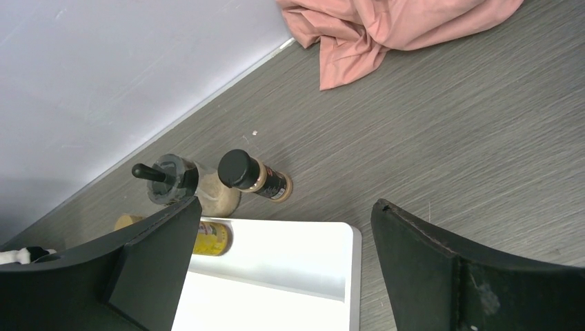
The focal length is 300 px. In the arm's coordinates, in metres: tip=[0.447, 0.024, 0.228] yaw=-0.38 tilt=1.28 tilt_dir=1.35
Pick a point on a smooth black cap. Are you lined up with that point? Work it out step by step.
Smooth black cap: pixel (238, 168)
Spot straight below the gripper: (375, 247)
Gap right in the image ≈ -0.108 m
Gap up in the image ≈ 0.073 m
Image right, in the arm's axes = (cos(yaw), sin(yaw)) = (cos(-0.38), sin(-0.38)) = (0.929, -0.371)
Image up, in the arm's axes = (-sin(yaw), cos(yaw)) = (0.371, 0.929)
Move = gap right * image right + gap up * image up = -0.108 * (0.929, -0.371) + 0.073 * (0.371, 0.929) = (-0.073, 0.108) m
Goal = tip + move = (0.447, 0.024) + (-0.073, 0.108) = (0.374, 0.132) m
Length of the move = sqrt((-0.073)^2 + 0.108^2) = 0.130 m
Lined up (within 0.02 m)? 0.130 >= 0.02, so no
